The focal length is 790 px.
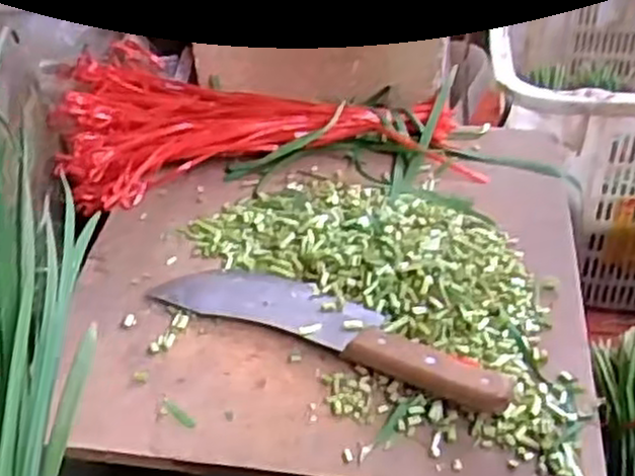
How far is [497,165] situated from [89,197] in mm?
399

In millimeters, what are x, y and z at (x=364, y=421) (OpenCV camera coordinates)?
(33, 131, 565)

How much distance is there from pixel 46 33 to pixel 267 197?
35.1cm

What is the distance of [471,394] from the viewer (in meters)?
0.559

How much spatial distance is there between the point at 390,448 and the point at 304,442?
60 millimetres

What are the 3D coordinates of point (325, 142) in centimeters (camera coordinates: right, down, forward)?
(0.8, -9.5, 79.0)

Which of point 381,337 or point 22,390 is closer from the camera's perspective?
point 22,390

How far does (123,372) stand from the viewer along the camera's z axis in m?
0.605

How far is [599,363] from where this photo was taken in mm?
896

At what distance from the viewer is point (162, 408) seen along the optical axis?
581 millimetres

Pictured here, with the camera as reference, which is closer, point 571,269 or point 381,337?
point 381,337

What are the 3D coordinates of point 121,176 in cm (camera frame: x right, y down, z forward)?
(-19.1, -5.9, 76.4)

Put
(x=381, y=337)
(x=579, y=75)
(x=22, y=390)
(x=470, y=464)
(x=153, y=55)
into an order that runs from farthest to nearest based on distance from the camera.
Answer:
(x=579, y=75) > (x=153, y=55) > (x=381, y=337) > (x=470, y=464) > (x=22, y=390)

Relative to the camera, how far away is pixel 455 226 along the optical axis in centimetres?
69.8

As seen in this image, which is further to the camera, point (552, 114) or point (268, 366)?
point (552, 114)

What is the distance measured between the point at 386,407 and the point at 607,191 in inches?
21.72

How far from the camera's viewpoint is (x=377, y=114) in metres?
0.802

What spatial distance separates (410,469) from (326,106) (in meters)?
0.404

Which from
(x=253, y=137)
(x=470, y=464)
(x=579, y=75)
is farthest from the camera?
(x=579, y=75)

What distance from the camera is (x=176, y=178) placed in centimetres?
77.0

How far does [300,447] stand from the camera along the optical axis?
55.3 cm

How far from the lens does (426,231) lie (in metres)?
0.686

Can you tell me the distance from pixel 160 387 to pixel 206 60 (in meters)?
0.398
